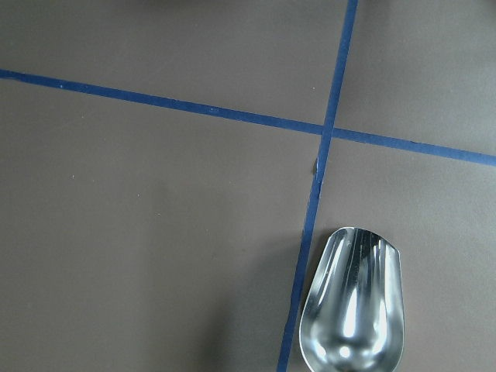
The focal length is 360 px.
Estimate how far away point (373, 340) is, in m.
0.342
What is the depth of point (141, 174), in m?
0.381
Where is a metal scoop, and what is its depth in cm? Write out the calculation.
Position in the image: (352, 325)
Opposite edges: (307, 299), (401, 299)
Size in pixels = 401 - 307 = 94 px
True size ~ 9.1 cm
Distance = focal length * true size / size in pixels = 360 * 9.1 / 94 = 34.9 cm
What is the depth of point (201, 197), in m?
0.378
